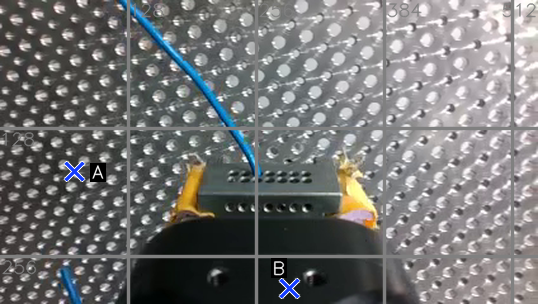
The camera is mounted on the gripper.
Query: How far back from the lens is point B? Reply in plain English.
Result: Around 71 mm.
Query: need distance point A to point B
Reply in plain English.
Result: Around 306 mm.
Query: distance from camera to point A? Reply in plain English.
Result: The camera is 325 mm from point A.
